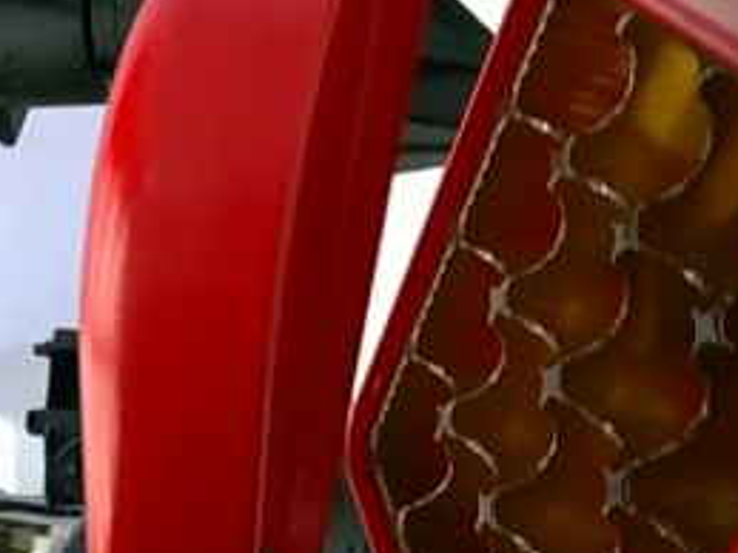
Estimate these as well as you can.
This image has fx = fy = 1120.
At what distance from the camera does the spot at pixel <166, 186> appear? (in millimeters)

69 mm

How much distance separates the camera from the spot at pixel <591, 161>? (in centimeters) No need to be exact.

32 cm

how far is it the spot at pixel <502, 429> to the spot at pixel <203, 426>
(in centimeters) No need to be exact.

27 cm

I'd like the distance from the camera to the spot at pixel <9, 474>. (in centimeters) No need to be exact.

51 cm

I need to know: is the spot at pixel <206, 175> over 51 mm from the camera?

yes

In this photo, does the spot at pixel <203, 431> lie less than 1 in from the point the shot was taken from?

no

